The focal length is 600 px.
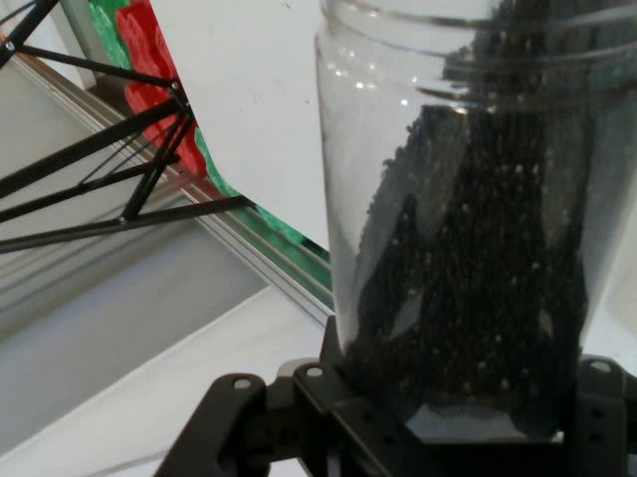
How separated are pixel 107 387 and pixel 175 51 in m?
0.448

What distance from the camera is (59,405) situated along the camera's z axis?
79.6cm

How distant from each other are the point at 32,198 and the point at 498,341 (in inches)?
45.68

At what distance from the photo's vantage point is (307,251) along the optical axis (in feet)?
2.662

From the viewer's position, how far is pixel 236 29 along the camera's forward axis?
0.486 m

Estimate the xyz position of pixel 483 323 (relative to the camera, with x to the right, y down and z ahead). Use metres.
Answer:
(0.030, 0.016, 0.110)

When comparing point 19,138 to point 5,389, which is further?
point 19,138

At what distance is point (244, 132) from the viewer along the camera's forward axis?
600 millimetres

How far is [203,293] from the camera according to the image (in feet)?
3.012

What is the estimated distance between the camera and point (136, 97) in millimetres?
1082

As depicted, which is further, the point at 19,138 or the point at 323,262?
the point at 19,138

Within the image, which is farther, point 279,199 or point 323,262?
point 323,262

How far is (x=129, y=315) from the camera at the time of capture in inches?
35.95

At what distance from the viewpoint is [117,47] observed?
1001 millimetres

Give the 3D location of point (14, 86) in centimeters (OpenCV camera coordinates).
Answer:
(-84.5, -42.1, 168.5)

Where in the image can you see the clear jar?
[468, 220]

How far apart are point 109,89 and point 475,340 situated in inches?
57.96

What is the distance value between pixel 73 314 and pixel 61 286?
81 millimetres
